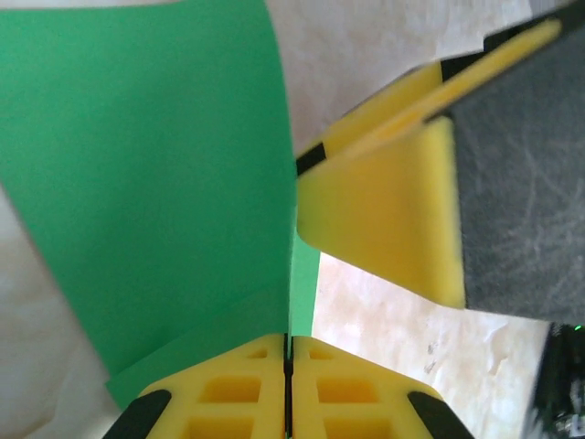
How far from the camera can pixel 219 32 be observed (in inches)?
5.22

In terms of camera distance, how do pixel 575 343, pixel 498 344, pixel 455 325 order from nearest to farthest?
1. pixel 455 325
2. pixel 498 344
3. pixel 575 343

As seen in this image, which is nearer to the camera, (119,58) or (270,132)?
(119,58)

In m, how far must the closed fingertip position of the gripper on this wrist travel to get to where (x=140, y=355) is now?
0.045

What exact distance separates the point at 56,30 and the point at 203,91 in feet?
0.147

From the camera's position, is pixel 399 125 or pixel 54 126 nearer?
pixel 399 125

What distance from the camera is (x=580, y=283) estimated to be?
0.064m

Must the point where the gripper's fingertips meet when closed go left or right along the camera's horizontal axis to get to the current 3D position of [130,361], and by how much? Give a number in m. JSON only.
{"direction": "left", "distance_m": 0.045}

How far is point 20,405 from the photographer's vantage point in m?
0.086

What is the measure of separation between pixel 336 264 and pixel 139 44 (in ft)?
0.372

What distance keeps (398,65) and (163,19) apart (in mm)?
146

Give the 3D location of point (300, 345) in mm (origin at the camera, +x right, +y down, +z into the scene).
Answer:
(3, 28, 83)

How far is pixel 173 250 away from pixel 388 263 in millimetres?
70

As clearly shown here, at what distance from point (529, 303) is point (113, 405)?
10.4 cm

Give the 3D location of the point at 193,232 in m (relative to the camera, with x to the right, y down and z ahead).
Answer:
(-0.031, 0.003, 0.118)

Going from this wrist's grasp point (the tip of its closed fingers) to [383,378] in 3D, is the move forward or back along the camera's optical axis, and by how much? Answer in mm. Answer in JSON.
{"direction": "back", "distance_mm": 25}

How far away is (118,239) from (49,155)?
2.8cm

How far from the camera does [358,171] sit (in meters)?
0.068

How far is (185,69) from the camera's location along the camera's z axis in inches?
4.80

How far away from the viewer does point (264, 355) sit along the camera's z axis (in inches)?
3.18

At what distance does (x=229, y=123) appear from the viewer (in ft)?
0.431

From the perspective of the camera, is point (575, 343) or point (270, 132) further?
point (575, 343)

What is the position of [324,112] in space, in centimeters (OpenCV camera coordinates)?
(1.7, -5.1, 16.6)

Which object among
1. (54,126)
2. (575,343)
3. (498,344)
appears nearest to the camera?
(54,126)

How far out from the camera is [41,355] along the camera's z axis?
0.089 meters

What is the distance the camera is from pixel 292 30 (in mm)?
158

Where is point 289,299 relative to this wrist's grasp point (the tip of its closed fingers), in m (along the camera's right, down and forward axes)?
(0.000, -0.005, 0.042)
